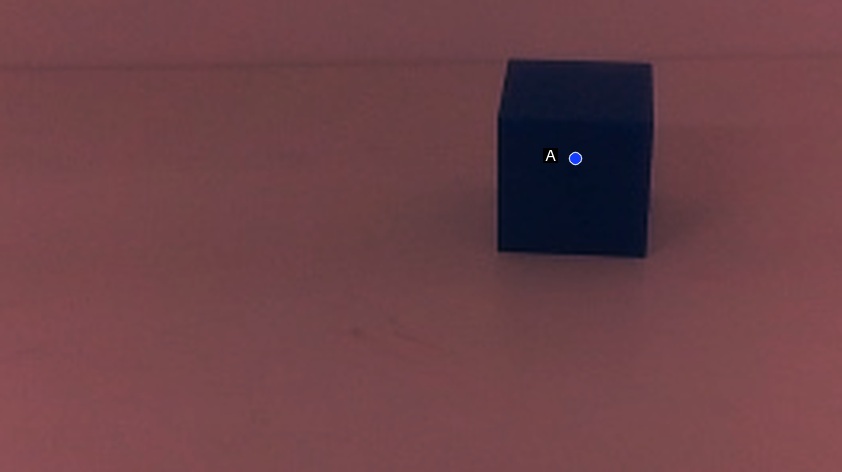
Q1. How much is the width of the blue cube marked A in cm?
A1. 4.9 cm

